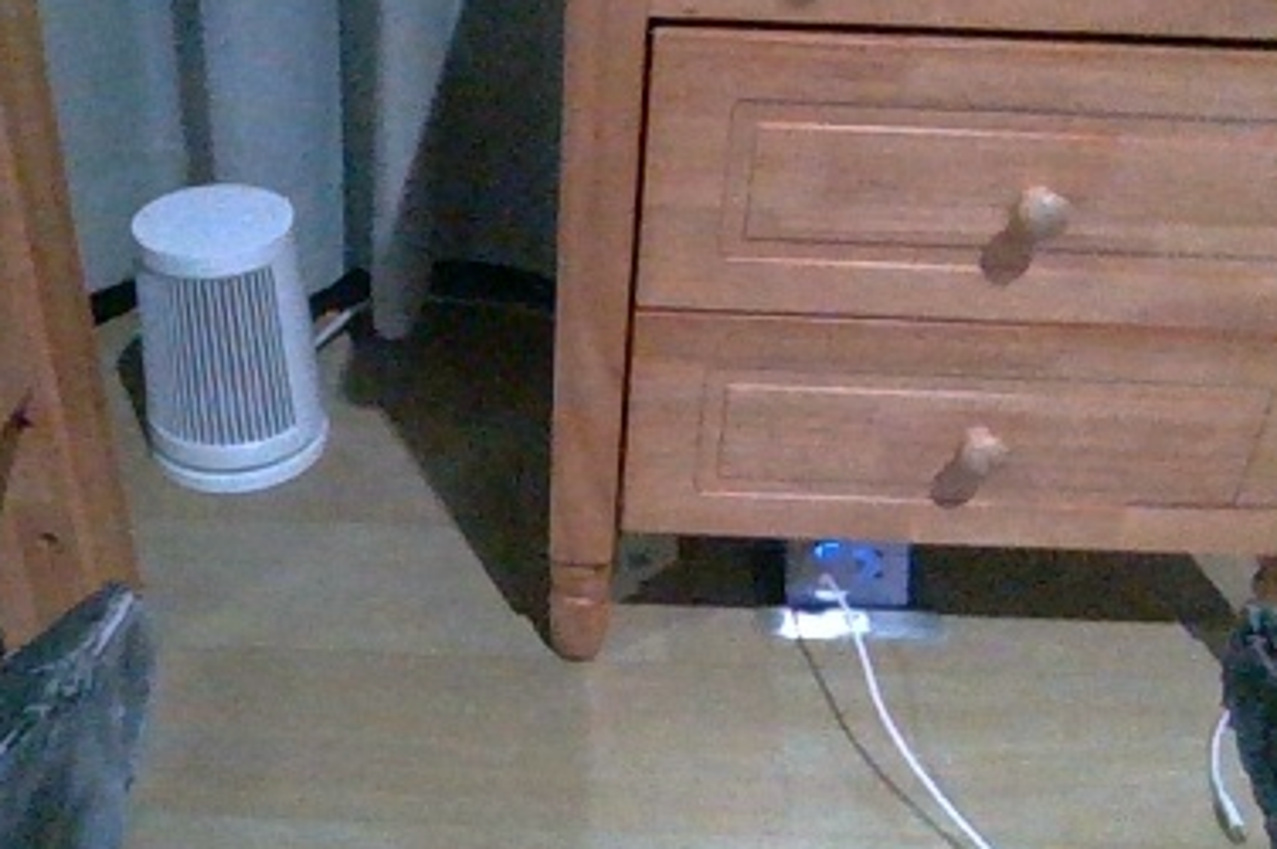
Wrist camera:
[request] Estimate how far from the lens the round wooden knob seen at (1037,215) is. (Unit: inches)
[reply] 25.8 inches.
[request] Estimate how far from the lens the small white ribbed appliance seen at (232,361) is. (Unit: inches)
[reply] 35.3 inches.
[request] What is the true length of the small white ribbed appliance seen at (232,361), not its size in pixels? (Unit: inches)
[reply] 8.3 inches.
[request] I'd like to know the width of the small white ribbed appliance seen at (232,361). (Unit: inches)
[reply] 4.3 inches.
